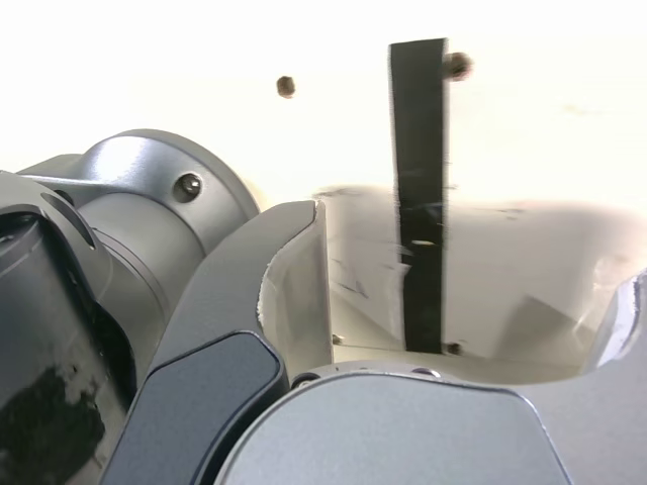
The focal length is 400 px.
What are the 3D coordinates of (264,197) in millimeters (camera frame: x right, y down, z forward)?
(-27, -22, 187)

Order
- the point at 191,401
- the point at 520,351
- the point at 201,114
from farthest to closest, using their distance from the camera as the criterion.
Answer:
the point at 520,351 → the point at 201,114 → the point at 191,401

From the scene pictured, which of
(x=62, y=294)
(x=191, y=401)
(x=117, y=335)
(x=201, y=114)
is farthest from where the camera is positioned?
(x=201, y=114)

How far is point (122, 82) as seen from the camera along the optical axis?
0.573 ft

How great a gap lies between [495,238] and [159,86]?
0.526 feet

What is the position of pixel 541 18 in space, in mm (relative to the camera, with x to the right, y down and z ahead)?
(71, -72, 125)

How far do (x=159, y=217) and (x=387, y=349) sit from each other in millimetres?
136

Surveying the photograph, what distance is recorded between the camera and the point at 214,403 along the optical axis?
63 mm

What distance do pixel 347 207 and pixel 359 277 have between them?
0.127 ft

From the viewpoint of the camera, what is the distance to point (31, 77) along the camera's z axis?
18.5 cm

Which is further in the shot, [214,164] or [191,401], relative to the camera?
[214,164]

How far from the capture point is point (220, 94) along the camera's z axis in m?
0.166

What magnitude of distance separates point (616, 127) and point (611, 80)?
1.7 cm

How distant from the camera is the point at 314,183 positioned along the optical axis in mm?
177

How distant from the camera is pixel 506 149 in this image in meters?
0.148

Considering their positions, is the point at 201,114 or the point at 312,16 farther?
the point at 201,114

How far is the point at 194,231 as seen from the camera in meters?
0.181

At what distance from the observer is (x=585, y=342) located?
182 mm

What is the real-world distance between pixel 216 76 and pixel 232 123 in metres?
0.020

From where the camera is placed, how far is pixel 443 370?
215 mm

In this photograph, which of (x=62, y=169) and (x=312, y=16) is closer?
(x=312, y=16)

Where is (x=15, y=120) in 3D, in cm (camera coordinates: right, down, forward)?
(-15.6, -6.3, 20.0)

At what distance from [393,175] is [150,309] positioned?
11.2 centimetres
